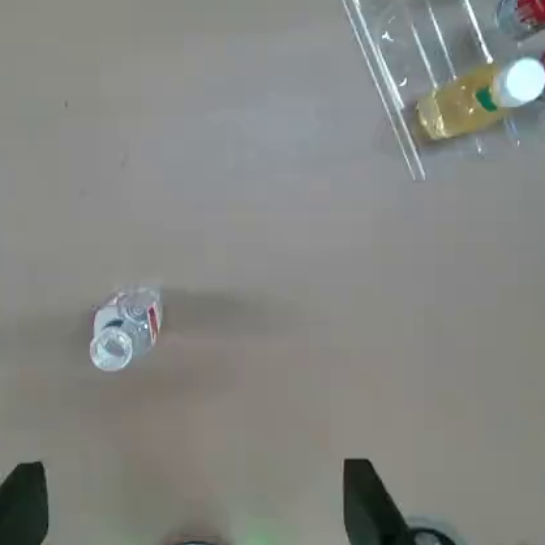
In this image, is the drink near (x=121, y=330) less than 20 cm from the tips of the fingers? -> no
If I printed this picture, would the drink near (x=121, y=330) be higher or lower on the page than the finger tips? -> higher
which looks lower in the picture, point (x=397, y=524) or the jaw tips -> point (x=397, y=524)
